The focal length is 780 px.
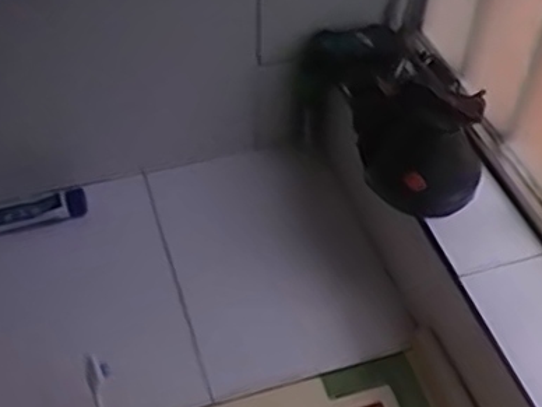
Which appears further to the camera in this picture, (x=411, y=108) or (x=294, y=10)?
(x=294, y=10)

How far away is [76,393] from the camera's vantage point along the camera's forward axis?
37.38 inches

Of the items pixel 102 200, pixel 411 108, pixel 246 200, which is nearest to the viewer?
pixel 411 108

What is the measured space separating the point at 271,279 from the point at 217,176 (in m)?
0.153

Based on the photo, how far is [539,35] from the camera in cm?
72.7

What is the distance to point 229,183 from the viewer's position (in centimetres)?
97.1

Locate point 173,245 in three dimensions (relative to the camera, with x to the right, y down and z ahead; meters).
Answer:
(-0.123, 0.053, 0.986)

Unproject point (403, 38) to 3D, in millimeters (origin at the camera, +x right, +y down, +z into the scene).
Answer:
(154, -193, 920)

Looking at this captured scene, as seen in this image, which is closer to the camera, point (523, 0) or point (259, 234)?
point (523, 0)

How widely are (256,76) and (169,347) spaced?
344 mm

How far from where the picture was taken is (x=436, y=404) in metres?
0.753

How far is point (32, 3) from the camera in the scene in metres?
0.720

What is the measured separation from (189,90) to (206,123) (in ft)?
0.250

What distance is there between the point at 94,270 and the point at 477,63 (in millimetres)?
485

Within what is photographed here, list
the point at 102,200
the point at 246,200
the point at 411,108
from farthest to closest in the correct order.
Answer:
the point at 246,200 > the point at 102,200 > the point at 411,108

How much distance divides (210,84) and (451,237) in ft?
1.260

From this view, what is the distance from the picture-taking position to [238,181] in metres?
0.970

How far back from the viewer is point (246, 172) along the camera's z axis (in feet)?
3.179

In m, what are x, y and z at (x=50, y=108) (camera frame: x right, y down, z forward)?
(-0.270, -0.116, 0.948)

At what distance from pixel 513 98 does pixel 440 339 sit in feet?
0.828

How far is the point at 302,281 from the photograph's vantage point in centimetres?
100.3

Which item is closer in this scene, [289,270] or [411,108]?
[411,108]

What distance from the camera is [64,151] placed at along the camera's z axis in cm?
103.6
